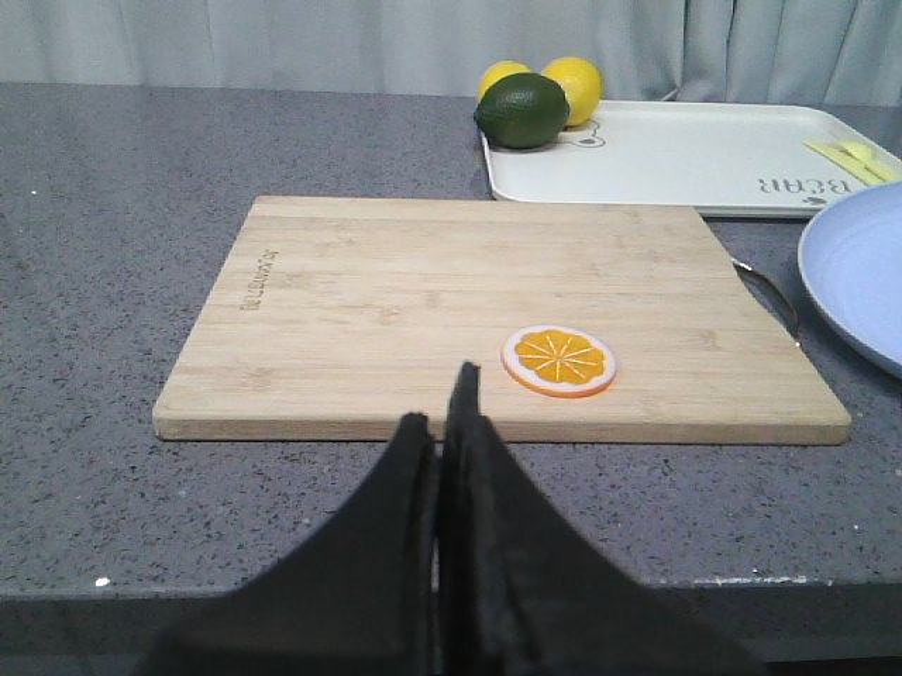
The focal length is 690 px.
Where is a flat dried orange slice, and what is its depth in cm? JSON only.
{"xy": [560, 359], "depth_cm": 35.2}
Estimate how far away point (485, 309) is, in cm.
39.6
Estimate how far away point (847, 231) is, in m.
0.49
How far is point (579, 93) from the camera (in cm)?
67.3
